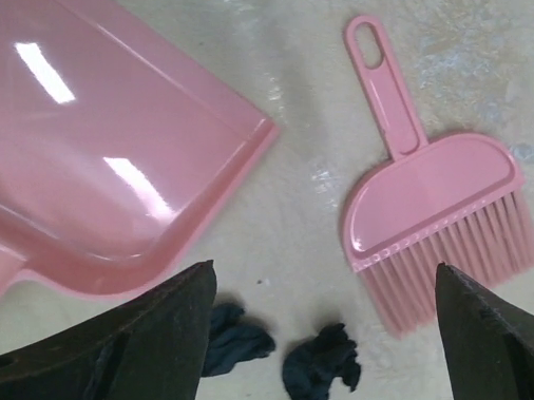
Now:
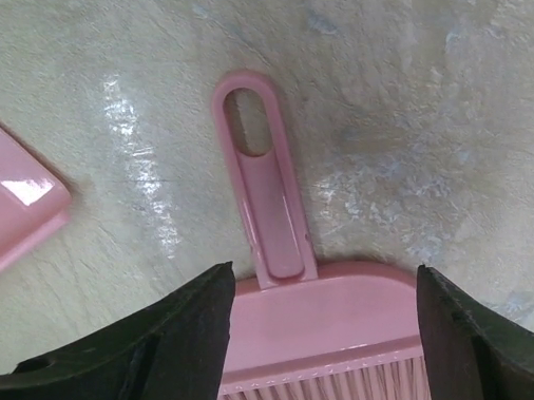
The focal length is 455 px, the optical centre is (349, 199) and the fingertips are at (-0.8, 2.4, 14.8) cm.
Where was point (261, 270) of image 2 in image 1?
[392, 148]
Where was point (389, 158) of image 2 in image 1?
[451, 53]
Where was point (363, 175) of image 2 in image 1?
[438, 68]
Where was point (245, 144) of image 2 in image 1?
[366, 63]
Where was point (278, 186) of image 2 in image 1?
[391, 85]
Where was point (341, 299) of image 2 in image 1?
[447, 158]
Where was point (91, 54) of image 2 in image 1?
[273, 28]
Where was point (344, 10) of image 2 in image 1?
out of view
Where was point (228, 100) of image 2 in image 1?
[352, 37]
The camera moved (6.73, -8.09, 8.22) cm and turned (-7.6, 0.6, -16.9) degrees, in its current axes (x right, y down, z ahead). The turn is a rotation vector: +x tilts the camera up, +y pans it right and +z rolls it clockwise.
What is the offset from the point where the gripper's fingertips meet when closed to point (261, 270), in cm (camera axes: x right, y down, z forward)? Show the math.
In image 1: (392, 148)
Lens distortion: small
Corrected for the turn = (392, 148) rotated by (7.6, -0.6, 16.9) degrees = (410, 101)
Parallax in y = 101 − 270 = -169 px
Pixels from centre = 101 − 199 = -98 px
Depth = (focal length × move down − pixels from centre × move ahead) / parallax = (455 × (-8.09) − (-98) × 8.22) / (-169) = (-3680.95 − (-805.56)) / (-169) = -2875.39 / (-169) = 17.0 cm
Right of the camera = (x − centre x) × depth / focal length = (261 − 349) × 17.0 / 455 = -3.3 cm
Down from the camera = (y − centre y) × depth / focal length = (270 − 199) × 17.0 / 455 = 2.7 cm
Offset = (right, down, depth) − fingertips = (-3.3, 2.7, 17.0) − (-0.8, 2.4, 14.8) = (-2.5, 0.3, 2.2) cm
Between the fingers? no
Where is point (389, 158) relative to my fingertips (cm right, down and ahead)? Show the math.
In image 1: (451, 53)
Lens distortion: small
Corrected for the turn = (451, 53) rotated by (7.6, -0.6, 16.9) degrees = (500, 22)
Parallax in y = 22 − 158 = -136 px
Pixels from centre = 22 − 199 = -177 px
Depth = (focal length × move down − pixels from centre × move ahead) / parallax = (455 × (-8.09) − (-177) × 8.22) / (-136) = (-3680.95 − (-1454.94)) / (-136) = -2226.01 / (-136) = 16.4 cm
Right of the camera = (x − centre x) × depth / focal length = (389 − 349) × 16.4 / 455 = 1.4 cm
Down from the camera = (y − centre y) × depth / focal length = (158 − 199) × 16.4 / 455 = -1.5 cm
Offset = (right, down, depth) − fingertips = (1.4, -1.5, 16.4) − (-0.8, 2.4, 14.8) = (2.2, -3.9, 1.6) cm
Between the fingers? no
